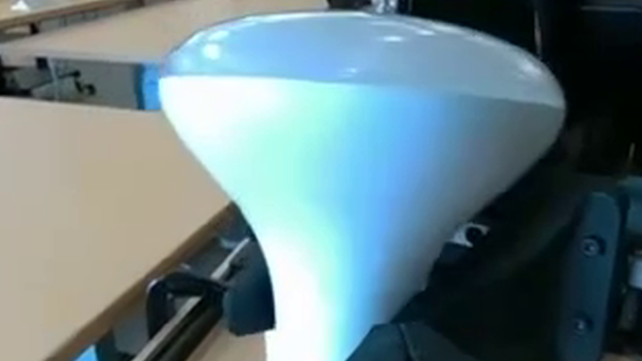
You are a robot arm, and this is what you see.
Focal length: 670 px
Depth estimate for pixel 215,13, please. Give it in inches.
103.5 inches

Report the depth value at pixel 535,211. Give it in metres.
0.177 metres

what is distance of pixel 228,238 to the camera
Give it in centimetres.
90.7 centimetres

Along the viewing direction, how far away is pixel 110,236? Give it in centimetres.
84.1 centimetres

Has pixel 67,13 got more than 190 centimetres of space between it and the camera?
yes

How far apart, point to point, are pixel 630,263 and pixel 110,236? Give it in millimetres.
745 millimetres

